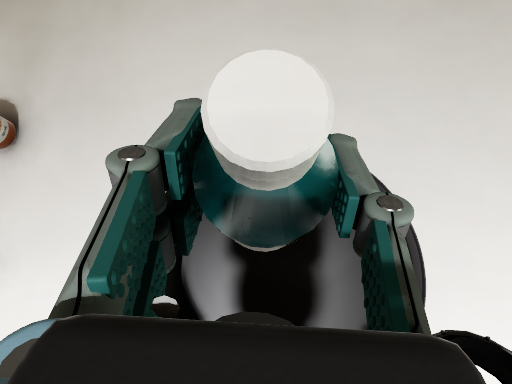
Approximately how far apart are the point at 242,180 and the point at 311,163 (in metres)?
0.016

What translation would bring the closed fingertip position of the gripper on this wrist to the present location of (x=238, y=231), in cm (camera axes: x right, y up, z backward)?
(-0.9, -2.2, 2.7)

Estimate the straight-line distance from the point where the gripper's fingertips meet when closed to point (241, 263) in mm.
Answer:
203

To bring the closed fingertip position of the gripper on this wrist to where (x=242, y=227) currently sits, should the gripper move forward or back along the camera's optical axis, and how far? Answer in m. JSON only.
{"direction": "back", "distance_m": 0.030}

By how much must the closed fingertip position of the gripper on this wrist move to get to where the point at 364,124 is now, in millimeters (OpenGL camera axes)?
(113, 63, -215)

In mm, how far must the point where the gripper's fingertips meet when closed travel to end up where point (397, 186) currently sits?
247

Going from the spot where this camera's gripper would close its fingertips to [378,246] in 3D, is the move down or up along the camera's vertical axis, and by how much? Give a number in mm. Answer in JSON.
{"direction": "down", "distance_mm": 24}

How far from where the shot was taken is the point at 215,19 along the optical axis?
37.3cm

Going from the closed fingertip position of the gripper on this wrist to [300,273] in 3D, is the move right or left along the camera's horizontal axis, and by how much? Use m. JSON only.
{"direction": "right", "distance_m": 0.040}

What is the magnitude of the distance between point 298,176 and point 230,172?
0.052 feet

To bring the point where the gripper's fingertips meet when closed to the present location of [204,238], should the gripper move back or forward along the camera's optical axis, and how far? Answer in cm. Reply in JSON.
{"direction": "forward", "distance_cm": 19.1}

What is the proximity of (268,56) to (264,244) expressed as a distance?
2.45 inches

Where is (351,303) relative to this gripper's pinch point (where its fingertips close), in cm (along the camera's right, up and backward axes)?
(8.8, -11.7, -17.8)

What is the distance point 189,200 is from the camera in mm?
120

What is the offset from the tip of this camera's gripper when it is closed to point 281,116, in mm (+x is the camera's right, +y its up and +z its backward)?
(1, 5, 69)

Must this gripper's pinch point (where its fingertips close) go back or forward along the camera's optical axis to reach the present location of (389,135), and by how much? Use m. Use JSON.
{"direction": "forward", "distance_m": 0.212}

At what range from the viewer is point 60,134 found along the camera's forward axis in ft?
1.142

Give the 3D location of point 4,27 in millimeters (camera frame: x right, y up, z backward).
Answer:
(-292, 191, -374)

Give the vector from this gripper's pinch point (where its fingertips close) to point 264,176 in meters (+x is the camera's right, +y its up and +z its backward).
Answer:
(-0.002, -0.006, 0.066)

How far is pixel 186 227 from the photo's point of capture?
0.115 metres
